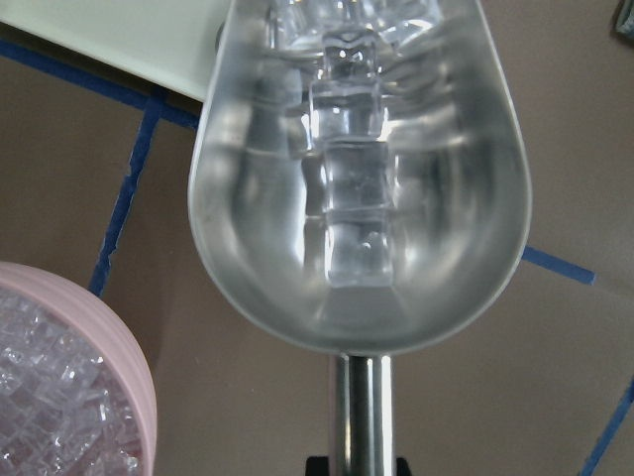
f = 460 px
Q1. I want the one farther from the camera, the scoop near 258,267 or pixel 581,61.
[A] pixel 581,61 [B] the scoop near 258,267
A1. [A] pixel 581,61

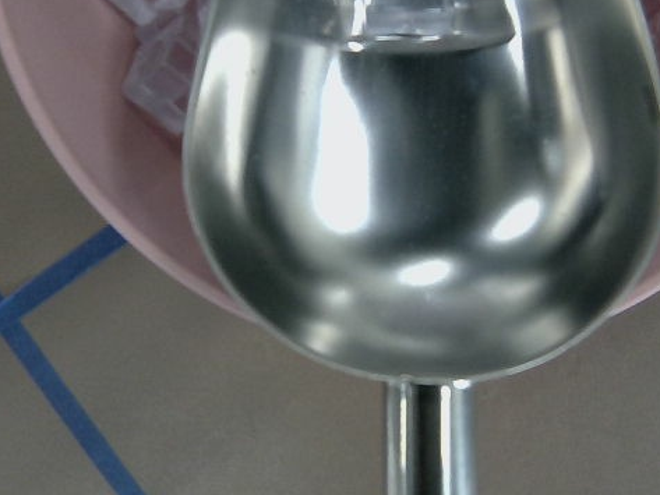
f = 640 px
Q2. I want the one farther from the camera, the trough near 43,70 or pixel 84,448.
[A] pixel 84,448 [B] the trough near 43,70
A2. [A] pixel 84,448

